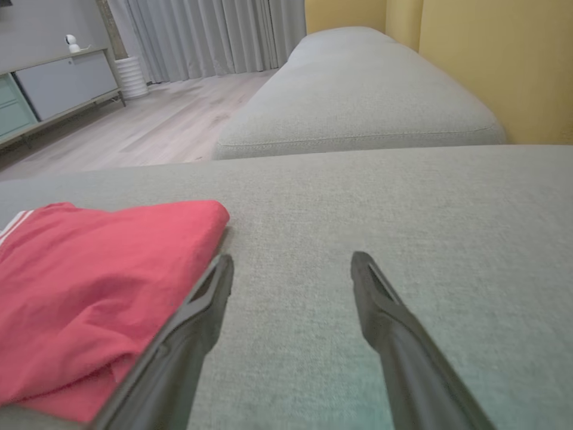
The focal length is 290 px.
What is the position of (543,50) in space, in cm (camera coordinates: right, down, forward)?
(40.9, -26.3, 46.6)

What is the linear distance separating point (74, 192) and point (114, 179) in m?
0.05

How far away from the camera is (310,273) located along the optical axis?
191mm

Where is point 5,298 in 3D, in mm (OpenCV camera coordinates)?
(-179, 53, 178)

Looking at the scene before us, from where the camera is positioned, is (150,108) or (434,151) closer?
(434,151)

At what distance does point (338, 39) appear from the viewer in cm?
154.8

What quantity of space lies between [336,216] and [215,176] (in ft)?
0.56

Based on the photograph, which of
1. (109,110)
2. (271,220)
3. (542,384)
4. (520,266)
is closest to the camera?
(542,384)

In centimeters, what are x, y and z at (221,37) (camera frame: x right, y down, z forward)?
(-72.3, -197.3, 342.1)

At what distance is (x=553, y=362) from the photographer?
0.424ft

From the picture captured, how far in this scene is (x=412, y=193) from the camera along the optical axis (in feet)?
0.85

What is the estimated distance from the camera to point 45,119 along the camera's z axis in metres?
2.05

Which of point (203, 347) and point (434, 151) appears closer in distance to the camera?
point (203, 347)

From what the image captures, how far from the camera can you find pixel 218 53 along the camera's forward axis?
11.515 feet

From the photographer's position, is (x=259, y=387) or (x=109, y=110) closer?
(x=259, y=387)

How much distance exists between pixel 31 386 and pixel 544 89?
695 mm

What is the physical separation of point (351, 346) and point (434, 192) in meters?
0.17

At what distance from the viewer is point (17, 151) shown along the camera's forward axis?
210.2cm

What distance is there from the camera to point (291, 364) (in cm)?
14.5

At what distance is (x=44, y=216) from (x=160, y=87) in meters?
3.77

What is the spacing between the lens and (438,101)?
563 mm

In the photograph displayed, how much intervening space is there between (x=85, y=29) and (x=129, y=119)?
45.45 inches

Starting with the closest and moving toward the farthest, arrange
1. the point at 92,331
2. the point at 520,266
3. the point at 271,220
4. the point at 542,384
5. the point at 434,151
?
1. the point at 542,384
2. the point at 92,331
3. the point at 520,266
4. the point at 271,220
5. the point at 434,151
